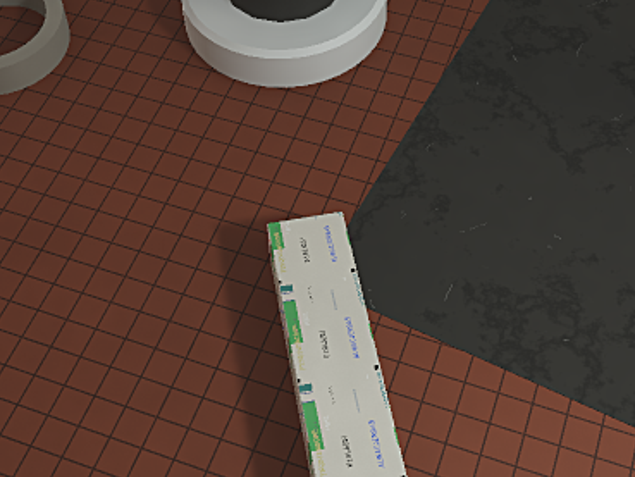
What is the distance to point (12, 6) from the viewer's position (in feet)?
2.516

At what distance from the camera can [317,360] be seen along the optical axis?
1.822 ft

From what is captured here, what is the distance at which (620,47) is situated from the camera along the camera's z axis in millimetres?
728

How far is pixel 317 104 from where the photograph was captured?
707mm

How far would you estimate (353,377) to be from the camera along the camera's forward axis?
549 millimetres

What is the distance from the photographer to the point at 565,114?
0.696 meters

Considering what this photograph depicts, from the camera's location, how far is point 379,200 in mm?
660

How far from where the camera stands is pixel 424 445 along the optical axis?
0.571 metres
